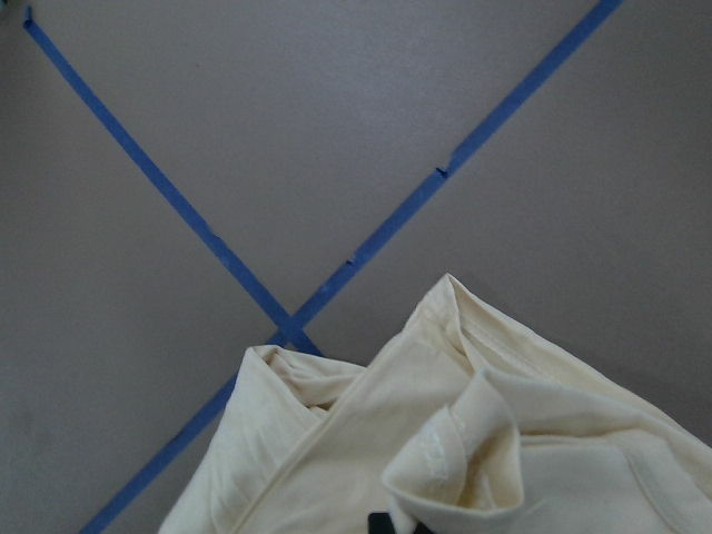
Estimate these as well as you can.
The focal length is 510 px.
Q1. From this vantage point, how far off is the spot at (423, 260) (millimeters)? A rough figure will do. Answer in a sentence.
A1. The spot at (423, 260) is at a depth of 287 millimetres.

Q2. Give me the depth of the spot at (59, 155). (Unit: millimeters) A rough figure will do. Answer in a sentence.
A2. Along the camera's viewing axis, the spot at (59, 155) is 382 millimetres out.

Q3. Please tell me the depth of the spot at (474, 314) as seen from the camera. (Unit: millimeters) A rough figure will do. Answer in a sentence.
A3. The distance from the camera to the spot at (474, 314) comes out to 271 millimetres.

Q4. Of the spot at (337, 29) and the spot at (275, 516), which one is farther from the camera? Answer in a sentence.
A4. Given the spot at (275, 516) and the spot at (337, 29), the farther one from the lens is the spot at (337, 29).

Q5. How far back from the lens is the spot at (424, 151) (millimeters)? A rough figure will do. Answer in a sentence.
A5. The depth of the spot at (424, 151) is 301 millimetres.

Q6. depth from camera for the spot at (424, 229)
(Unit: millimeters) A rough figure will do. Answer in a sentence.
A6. The spot at (424, 229) lies at roughly 291 millimetres from the camera.

